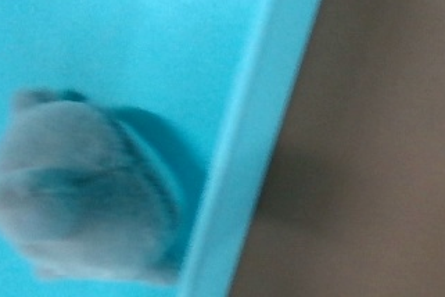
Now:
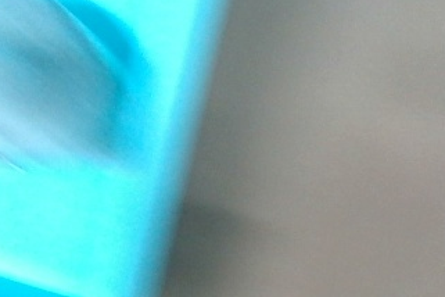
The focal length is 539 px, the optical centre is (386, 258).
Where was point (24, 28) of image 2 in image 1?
[84, 151]
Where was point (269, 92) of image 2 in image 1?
[335, 206]
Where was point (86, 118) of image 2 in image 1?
[139, 240]
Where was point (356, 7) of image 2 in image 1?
[435, 122]
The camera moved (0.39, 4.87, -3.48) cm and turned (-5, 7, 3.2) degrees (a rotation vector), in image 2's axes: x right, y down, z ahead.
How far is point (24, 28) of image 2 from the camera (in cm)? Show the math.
Match in image 1: (84, 151)
Lens distortion: too large to triangulate
Estimated depth ~ 25.2 cm
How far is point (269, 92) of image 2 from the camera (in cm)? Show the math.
Match in image 1: (335, 206)
Lens distortion: small
With the camera's turn undone = (335, 206) rotated by (5, -7, -3.2) degrees = (262, 161)
Parallax in y = 161 - 92 = 69 px
Pixels from centre = 161 - 258 = -97 px
Depth = (focal length * move down - pixels from centre * move ahead) / parallax = (539 * 4.87 - (-97) * (-3.48)) / 69 = (2624.93 - 337.56) / 69 = 2287.37 / 69 = 33.2 cm
